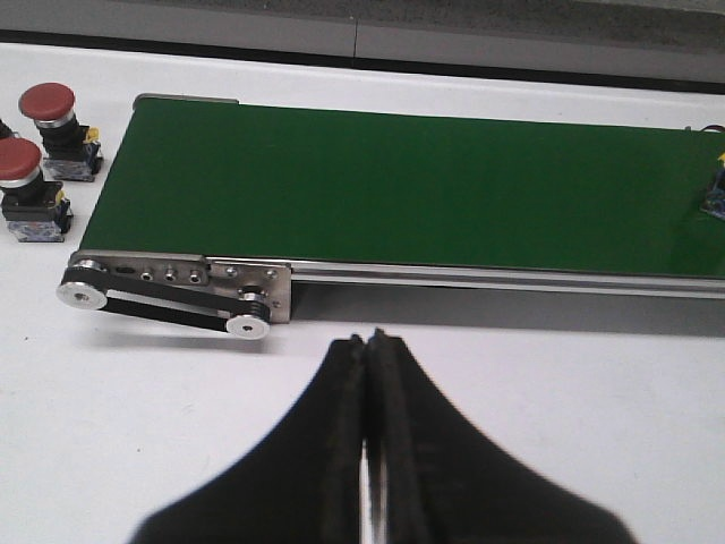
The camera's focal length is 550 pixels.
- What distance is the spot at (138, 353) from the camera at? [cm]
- 37.2 cm
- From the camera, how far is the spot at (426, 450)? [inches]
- 2.9 in
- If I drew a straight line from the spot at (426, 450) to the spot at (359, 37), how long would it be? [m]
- 0.555 m
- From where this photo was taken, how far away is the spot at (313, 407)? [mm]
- 88 mm
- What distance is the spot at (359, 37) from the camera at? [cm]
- 57.3 cm
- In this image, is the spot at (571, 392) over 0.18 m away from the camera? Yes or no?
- yes
